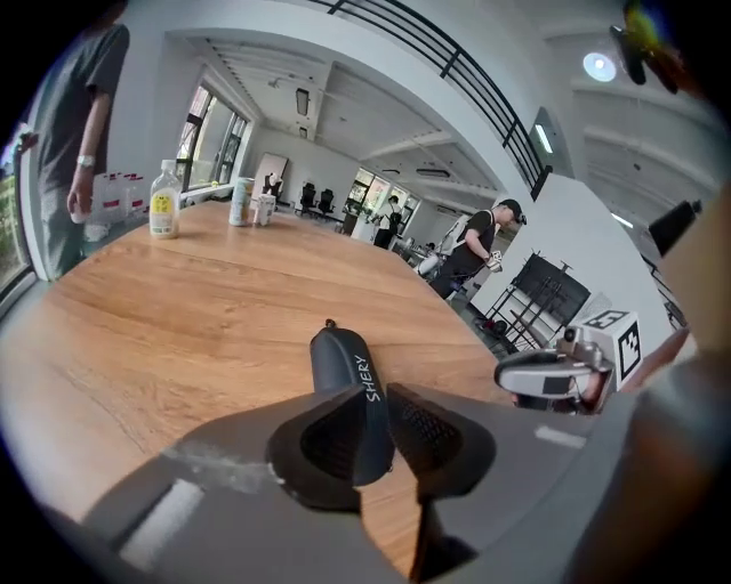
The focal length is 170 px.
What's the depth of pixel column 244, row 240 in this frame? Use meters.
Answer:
Roughly 0.381 m.
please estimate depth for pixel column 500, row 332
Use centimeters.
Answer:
Roughly 263.4 cm.
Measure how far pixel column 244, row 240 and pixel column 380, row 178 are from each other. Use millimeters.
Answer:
Roughly 5225 mm.
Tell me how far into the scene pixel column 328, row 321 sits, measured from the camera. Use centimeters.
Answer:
Roughly 27.2 cm.
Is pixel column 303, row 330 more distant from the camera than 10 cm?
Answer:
Yes.
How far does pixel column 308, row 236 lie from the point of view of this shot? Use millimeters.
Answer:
Roughly 600 mm.
